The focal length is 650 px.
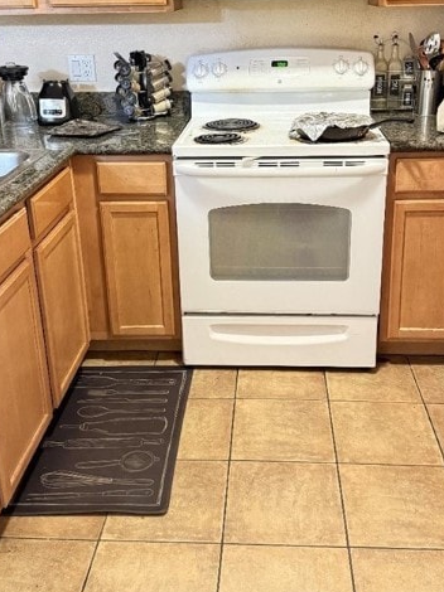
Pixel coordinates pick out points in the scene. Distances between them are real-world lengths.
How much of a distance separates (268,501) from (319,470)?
216 millimetres

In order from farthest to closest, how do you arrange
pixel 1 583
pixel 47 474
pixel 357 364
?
pixel 357 364
pixel 47 474
pixel 1 583

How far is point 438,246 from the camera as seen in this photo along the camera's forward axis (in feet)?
8.05

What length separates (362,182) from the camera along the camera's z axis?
2.29m

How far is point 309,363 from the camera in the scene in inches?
104

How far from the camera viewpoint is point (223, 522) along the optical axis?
77.4 inches

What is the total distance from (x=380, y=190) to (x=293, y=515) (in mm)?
1119

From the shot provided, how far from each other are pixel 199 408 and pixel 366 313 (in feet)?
2.38

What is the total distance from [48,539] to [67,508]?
4.5 inches

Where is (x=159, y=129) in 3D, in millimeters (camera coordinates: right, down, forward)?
(-251, -672, 2577)

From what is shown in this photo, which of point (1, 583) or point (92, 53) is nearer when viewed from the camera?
point (1, 583)

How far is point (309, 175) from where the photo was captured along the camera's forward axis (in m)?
2.29

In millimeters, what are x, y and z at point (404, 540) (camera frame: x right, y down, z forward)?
(502, 668, 1875)

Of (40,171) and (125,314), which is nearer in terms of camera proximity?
(40,171)

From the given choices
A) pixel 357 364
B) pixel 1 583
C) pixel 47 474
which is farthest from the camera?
pixel 357 364

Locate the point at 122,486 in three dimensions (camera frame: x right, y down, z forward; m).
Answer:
(-0.30, 0.58, 2.09)

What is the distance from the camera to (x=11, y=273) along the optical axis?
188 cm

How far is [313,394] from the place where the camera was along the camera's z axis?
99.1 inches

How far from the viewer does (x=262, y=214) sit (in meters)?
2.40

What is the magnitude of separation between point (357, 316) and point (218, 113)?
1.01 m

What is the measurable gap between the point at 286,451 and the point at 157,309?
0.78 meters

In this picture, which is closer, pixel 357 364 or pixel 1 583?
pixel 1 583

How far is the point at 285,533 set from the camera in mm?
1919
